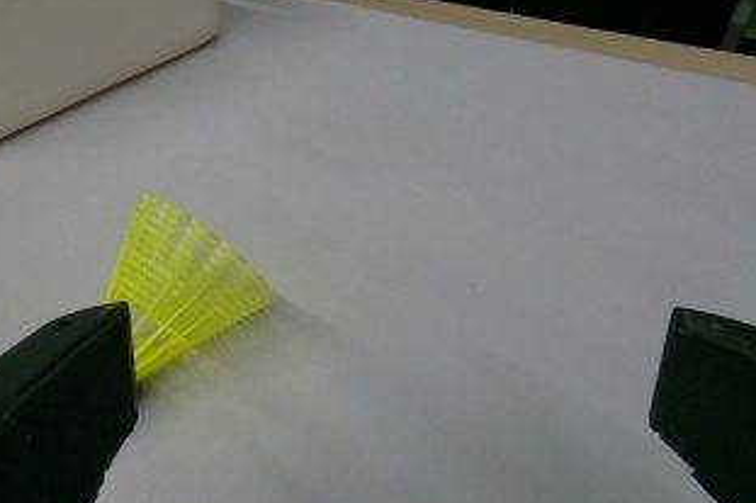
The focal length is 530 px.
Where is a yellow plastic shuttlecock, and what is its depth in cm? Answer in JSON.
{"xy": [190, 287], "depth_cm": 18.3}
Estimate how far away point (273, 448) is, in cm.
17.9
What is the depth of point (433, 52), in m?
0.383
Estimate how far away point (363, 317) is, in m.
0.214
